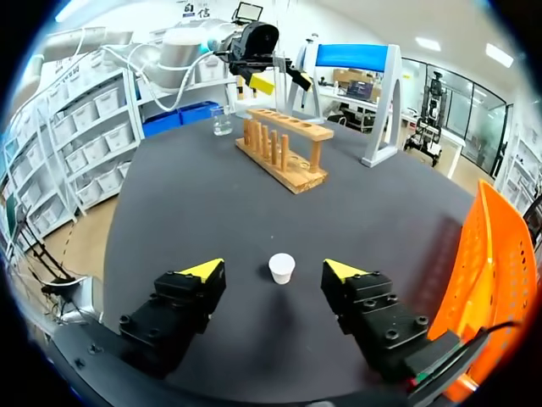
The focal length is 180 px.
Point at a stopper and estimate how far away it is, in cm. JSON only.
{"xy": [282, 268], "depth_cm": 14.0}
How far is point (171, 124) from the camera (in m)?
1.463
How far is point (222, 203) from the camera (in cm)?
24.9
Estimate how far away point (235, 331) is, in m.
0.116
